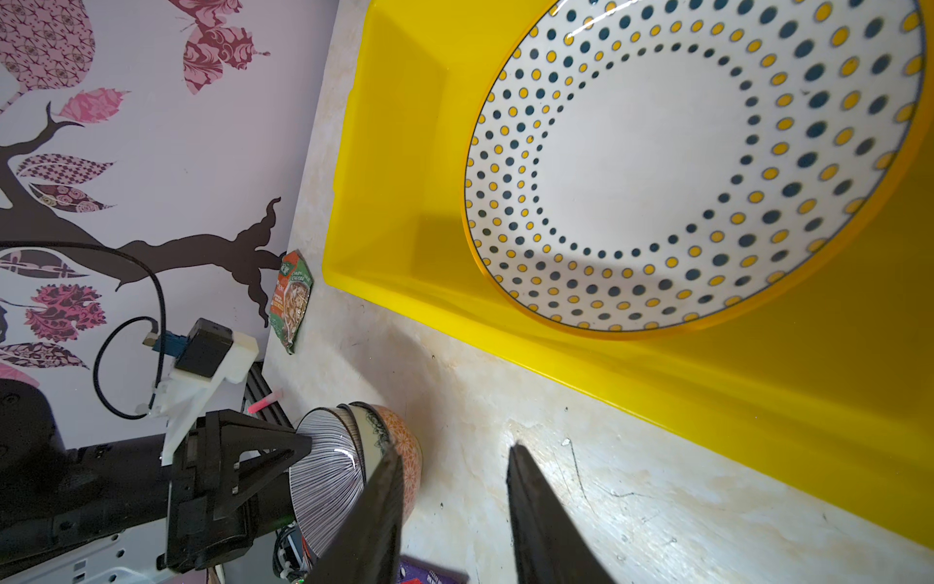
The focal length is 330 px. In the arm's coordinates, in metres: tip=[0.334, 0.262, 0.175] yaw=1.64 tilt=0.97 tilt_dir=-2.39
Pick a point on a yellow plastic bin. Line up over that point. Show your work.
Yellow plastic bin: pixel (799, 388)
Where the gripper would land: (621, 404)
Offset right in the picture ≈ 0.082 m
Offset up in the picture ≈ 0.014 m
Picture right, in the arm's axes = (cos(yaw), sin(yaw)) = (cos(1.64), sin(1.64)) = (-0.069, 0.998)
Picture up, in the arm's axes = (-sin(yaw), cos(yaw)) = (-0.998, -0.069)
Move = offset right · picture right + offset up · picture up = 0.082 · (-0.069, 0.998) + 0.014 · (-0.998, -0.069) = (-0.020, 0.081) m
Goal = tip + move = (0.334, 0.262) + (-0.020, 0.081) = (0.314, 0.343) m
Length of the move = √((-0.020)² + 0.081²) = 0.083 m
Lined up before the move (within 0.02 m)? 0.083 ≥ 0.02, so no
